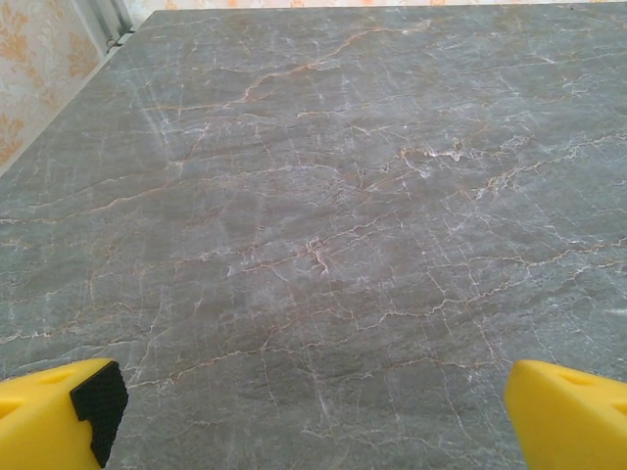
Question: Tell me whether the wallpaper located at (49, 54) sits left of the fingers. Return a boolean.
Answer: True

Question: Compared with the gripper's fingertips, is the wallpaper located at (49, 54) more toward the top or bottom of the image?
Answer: Top

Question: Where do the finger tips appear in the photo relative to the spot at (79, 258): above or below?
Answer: Below

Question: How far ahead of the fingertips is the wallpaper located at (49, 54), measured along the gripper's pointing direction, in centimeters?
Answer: 34.0 cm

